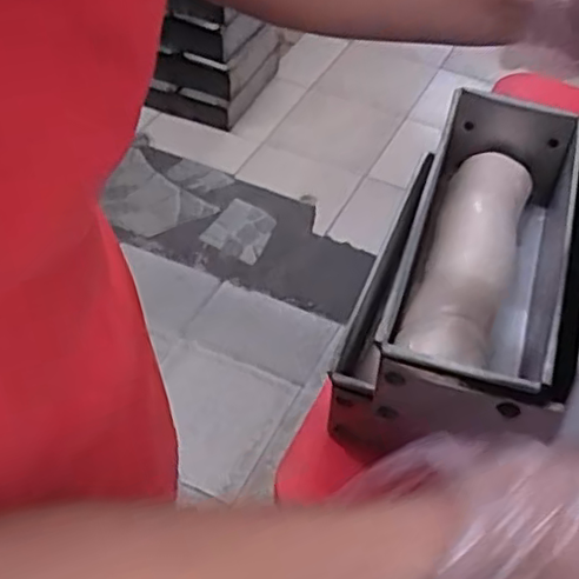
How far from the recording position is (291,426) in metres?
1.49

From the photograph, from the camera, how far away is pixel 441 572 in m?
0.31

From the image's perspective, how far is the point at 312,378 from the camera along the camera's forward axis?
1540mm

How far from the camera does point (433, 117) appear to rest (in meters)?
2.11

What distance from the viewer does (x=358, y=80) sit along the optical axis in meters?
2.25

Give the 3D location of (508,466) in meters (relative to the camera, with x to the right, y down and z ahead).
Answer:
(0.104, 0.084, 0.332)

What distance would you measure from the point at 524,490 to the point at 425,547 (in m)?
0.06

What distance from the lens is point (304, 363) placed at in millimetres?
1570

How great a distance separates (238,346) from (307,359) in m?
0.16

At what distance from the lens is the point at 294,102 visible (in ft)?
7.18

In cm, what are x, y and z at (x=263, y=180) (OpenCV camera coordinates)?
(-6.4, -28.1, 198.9)

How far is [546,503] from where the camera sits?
1.059 feet

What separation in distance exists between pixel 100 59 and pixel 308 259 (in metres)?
1.54

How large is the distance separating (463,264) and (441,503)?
32.9cm

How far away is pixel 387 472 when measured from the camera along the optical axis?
0.36m

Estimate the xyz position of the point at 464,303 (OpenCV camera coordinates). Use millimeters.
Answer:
(141, 12, 575)

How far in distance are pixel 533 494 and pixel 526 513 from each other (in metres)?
0.01
